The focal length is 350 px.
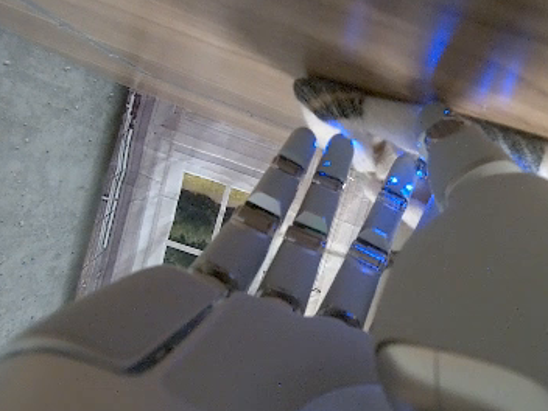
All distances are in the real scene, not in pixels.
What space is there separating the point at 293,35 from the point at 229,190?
1.824ft

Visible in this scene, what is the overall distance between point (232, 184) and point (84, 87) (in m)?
0.269

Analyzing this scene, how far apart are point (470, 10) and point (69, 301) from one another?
0.854 metres

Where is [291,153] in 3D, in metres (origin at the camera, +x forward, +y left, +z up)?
(0.143, -0.008, 0.019)

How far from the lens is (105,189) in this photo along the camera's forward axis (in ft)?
2.425

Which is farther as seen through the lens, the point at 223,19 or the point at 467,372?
the point at 223,19

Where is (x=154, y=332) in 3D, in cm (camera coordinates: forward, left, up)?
(6.7, 2.0, -2.1)

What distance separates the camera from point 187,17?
0.166 meters

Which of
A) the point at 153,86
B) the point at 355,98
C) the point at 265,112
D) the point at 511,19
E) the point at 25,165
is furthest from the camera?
the point at 25,165

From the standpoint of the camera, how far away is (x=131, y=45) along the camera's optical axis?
0.289 meters

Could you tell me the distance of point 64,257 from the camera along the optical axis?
765 millimetres

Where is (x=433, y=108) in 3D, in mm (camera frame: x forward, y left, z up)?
(122, -59, 34)

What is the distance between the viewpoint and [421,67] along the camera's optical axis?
4.18 inches

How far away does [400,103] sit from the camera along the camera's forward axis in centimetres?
13.4

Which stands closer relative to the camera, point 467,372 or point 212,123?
point 467,372

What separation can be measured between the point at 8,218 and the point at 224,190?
0.999 feet

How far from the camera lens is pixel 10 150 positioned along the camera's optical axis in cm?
60.5

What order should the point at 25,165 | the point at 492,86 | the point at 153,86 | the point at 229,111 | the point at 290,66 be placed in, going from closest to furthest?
the point at 492,86 → the point at 290,66 → the point at 229,111 → the point at 153,86 → the point at 25,165

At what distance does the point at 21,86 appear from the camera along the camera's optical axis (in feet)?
1.941

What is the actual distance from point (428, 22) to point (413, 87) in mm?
45

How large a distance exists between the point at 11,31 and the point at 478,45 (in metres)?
0.618

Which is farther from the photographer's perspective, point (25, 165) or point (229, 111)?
point (25, 165)

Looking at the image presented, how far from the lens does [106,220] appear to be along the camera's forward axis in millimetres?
731
